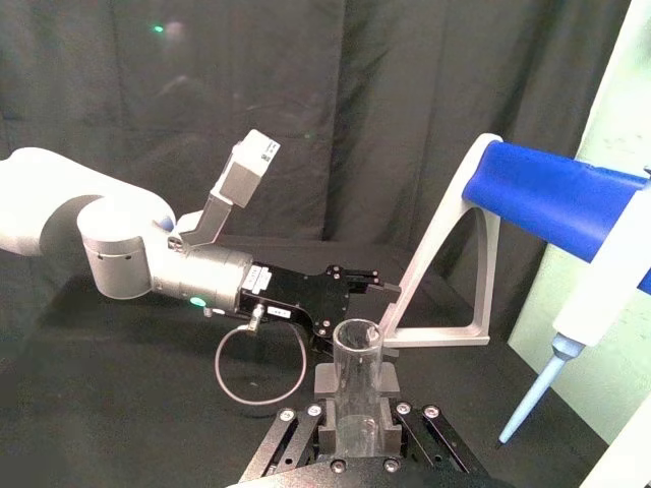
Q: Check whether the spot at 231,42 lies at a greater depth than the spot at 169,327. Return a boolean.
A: True
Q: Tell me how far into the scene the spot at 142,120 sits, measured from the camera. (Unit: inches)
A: ~28.9 inches.
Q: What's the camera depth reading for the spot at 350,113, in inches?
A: ~30.4 inches.
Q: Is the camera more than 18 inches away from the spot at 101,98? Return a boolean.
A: True
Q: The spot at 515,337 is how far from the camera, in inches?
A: ~39.8 inches.
